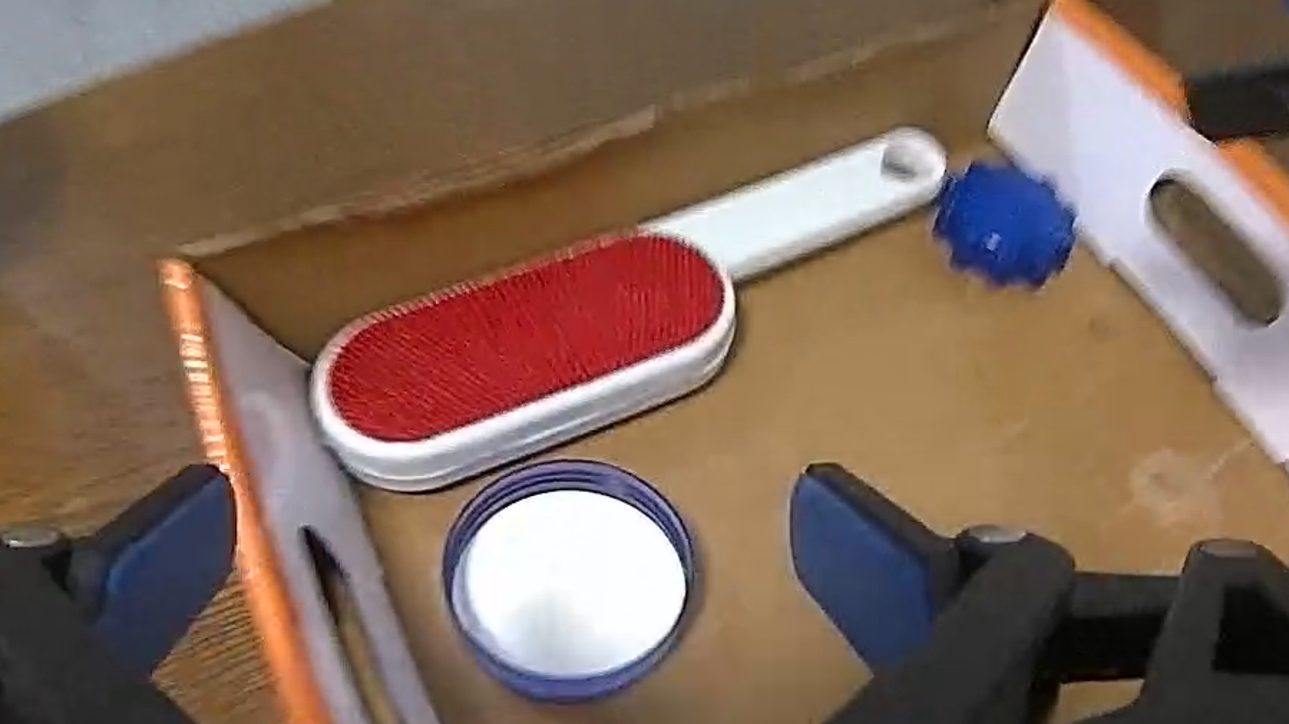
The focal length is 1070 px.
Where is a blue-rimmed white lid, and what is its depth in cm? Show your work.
Location: (569, 595)
Edge pixels: (460, 635), (685, 523)
Apparent span = √((685 - 460)² + (635 - 523)²) = 251 px
Actual span ≈ 6.8 cm
Distance from the camera = focal length · actual span / apparent span = 1070 · 6.8 / 251 = 29.0 cm
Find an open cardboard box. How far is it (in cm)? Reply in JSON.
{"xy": [1025, 394], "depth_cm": 31.6}
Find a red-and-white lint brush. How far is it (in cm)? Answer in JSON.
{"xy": [538, 359], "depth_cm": 30.2}
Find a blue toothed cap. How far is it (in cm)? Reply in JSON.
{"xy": [1007, 222], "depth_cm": 34.7}
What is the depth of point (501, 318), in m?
0.311
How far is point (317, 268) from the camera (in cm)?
30.3
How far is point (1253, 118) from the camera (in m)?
0.198
